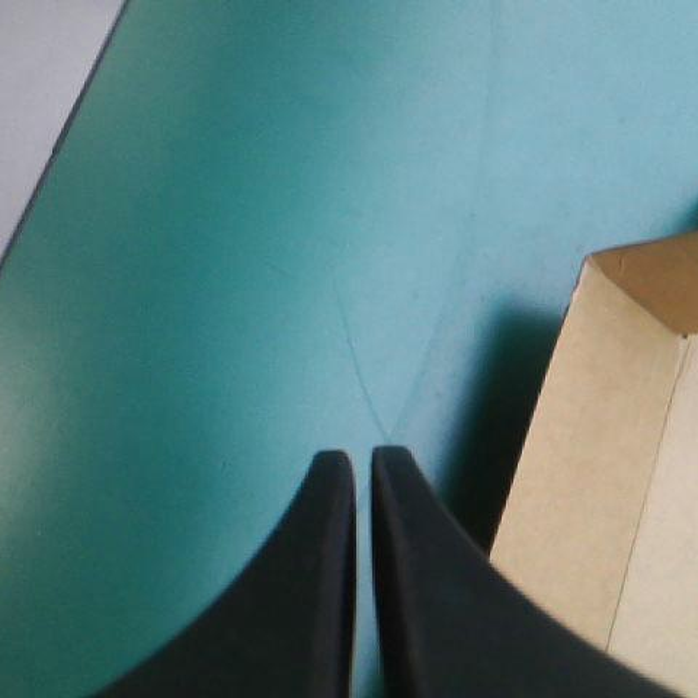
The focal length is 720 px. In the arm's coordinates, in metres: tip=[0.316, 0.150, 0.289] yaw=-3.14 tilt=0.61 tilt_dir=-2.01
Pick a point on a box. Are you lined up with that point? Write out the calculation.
Box: at (681, 423)
Going straight down, the gripper lands at: (226, 470)
Gap right in the picture ≈ 0.229 m
Gap up in the picture ≈ 0.016 m
Picture right, in the arm's axes = (cos(yaw), sin(yaw)) = (cos(-3.14), sin(-3.14)) = (-1.000, -0.002)
Picture up, in the arm's axes = (-sin(yaw), cos(yaw)) = (0.002, -1.000)
Move = gap right × picture right + gap up × picture up = 0.229 × (-1.000, -0.002) + 0.016 × (0.002, -1.000) = (-0.229, -0.016) m
New position = tip + move = (0.316, 0.150) + (-0.229, -0.016) = (0.087, 0.134) m
Length of the move = √((-0.229)² + (-0.016)²) = 0.230 m
Lined up (within 0.02 m)? 0.230 ≥ 0.02, so no
